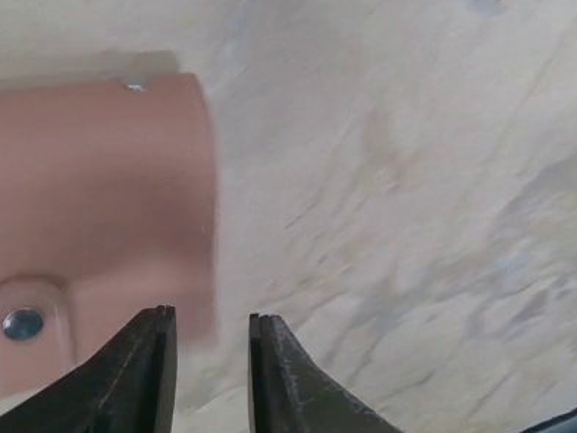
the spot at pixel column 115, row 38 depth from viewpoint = 0.15 meters
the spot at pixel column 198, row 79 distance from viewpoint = 0.17 meters
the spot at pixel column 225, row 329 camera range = 0.22 meters
